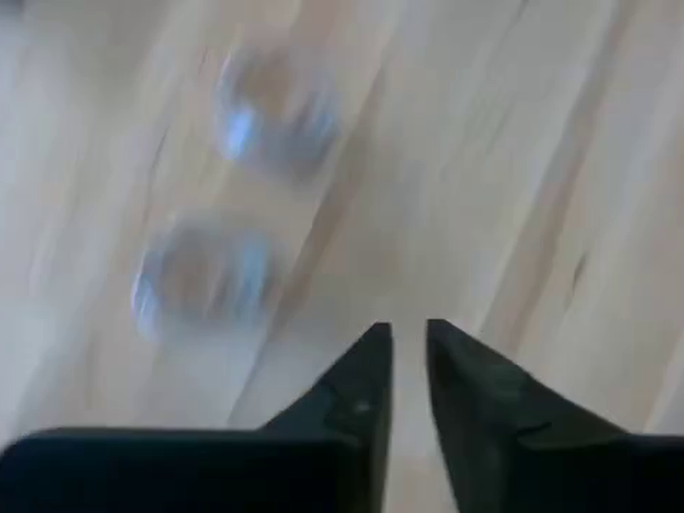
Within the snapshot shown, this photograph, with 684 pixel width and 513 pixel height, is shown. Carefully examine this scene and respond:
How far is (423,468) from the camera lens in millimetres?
205

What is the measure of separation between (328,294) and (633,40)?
18.3cm

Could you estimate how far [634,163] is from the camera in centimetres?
20.6

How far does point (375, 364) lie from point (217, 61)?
180mm

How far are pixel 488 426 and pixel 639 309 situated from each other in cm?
18.3

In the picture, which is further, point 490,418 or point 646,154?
point 646,154

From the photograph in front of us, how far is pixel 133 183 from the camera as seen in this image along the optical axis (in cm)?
21.0

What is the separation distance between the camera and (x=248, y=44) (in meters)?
0.210

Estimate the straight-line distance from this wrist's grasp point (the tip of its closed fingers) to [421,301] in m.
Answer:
0.100

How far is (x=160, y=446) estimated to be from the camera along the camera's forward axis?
3.5cm

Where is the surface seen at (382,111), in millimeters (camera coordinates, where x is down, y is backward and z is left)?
(-65, -209, -19)

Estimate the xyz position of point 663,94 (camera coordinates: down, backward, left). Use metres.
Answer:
(-0.075, -0.207, -0.149)

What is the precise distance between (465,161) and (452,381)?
0.148m

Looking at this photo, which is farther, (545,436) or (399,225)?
(399,225)

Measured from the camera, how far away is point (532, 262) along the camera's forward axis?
206 mm

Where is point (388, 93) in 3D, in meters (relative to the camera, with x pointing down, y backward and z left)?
(-0.074, -0.209, -0.021)

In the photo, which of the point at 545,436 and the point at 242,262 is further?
the point at 242,262

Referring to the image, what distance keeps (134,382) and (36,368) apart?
4.4cm

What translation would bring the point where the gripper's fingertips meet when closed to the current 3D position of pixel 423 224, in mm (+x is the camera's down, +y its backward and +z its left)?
(-34, -99, -23)

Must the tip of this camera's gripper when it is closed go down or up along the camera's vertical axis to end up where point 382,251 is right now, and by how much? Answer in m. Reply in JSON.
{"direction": "up", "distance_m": 0.022}

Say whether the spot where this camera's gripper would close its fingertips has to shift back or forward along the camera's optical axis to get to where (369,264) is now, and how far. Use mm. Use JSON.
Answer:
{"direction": "forward", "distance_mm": 99}

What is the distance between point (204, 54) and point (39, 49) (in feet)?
0.243

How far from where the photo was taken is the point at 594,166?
0.677 feet

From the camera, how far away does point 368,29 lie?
21.0cm

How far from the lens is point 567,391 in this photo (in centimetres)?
20.5
